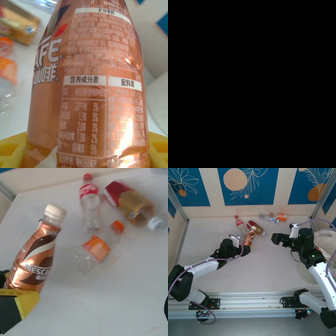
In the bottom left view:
The width of the crushed orange-label bottle located at x=95, y=247 is 5 centimetres.
The crushed orange-label bottle located at x=95, y=247 appears at a camera distance of 44 centimetres.
